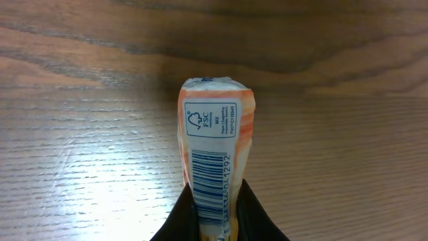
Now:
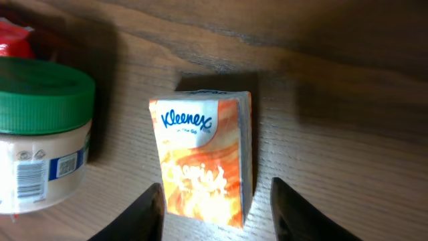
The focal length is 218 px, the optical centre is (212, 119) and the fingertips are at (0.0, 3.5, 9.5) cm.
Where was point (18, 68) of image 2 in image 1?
out of view
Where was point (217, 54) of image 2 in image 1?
[100, 65]
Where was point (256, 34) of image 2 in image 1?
[136, 44]
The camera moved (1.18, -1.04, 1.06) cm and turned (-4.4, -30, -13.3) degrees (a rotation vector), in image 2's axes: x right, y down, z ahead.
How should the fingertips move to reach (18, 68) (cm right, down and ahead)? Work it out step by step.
In image 1: out of view, so can't triangulate
Depth by eye ≈ 12.9 cm
Right of the camera = (x - centre x) × depth / focal length = (18 - 212) × 12.9 / 218 = -11.5 cm
Down from the camera = (y - centre y) × depth / focal length = (68 - 119) × 12.9 / 218 = -3.0 cm
From the fingertips = (right, down, depth) - fingertips = (-11.5, -3.0, 12.9) - (0.0, 3.5, 9.5) = (-11.5, -6.5, 3.4) cm
Would closing now pinch that exact spot? no
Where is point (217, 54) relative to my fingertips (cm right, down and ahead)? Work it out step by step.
In image 1: (100, 65)
Lens distortion: small
Without the rotation = (100, 65) rotated by (4.4, 30, 13.3) degrees = (236, 43)
Parallax in x = 236 - 217 = 19 px
Pixels from centre = 236 - 212 = 24 px
Depth = (focal length × move right - pixels from centre × move ahead) / parallax = (218 × 1.18 - 24 × 1.06) / 19 = (257.24 - 25.44) / 19 = 231.8 / 19 = 12.2 cm
Right of the camera = (x - centre x) × depth / focal length = (217 - 212) × 12.2 / 218 = 0.3 cm
Down from the camera = (y - centre y) × depth / focal length = (54 - 119) × 12.2 / 218 = -3.6 cm
From the fingertips = (right, down, depth) - fingertips = (0.3, -3.6, 12.2) - (0.0, 3.5, 9.5) = (0.3, -7.1, 2.7) cm
Would closing now pinch that exact spot? no
